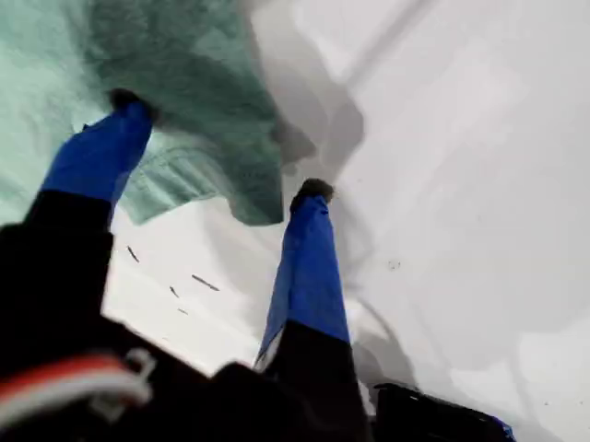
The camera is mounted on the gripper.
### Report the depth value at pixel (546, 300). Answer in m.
Roughly 0.174 m.

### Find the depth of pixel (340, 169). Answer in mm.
It's roughly 152 mm from the lens.

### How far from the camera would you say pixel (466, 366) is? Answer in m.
The camera is 0.213 m from pixel (466, 366).

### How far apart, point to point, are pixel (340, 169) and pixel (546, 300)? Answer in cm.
Roughly 9.6 cm in a straight line.

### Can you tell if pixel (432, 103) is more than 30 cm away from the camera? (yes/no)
no

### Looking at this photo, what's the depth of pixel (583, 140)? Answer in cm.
Pixel (583, 140) sits about 12.8 cm away.

